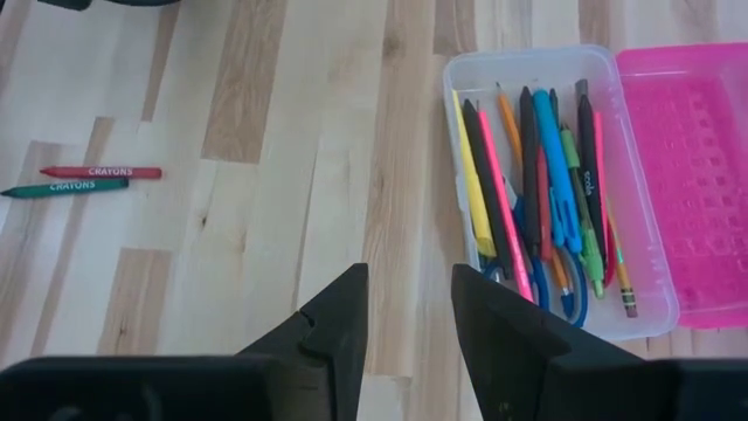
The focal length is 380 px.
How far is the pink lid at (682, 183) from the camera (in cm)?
30.6
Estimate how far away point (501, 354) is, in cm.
7.3
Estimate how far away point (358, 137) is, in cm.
30.6
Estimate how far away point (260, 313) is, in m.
0.272
